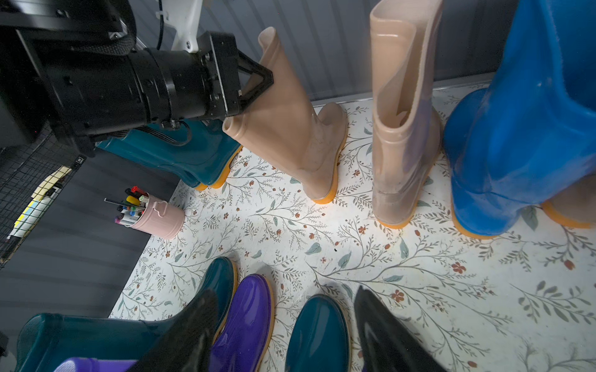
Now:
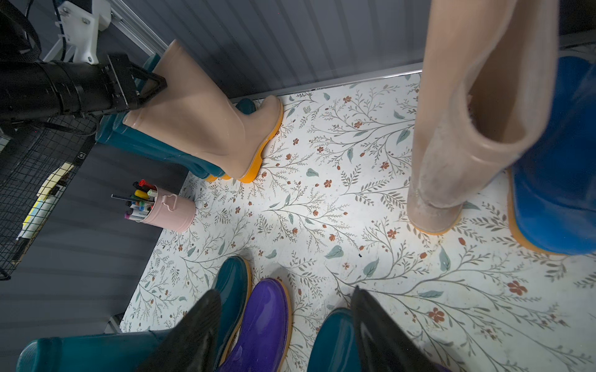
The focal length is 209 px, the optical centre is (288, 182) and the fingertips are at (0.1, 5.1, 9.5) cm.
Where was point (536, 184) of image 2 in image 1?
[463, 180]
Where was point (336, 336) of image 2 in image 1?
[312, 320]
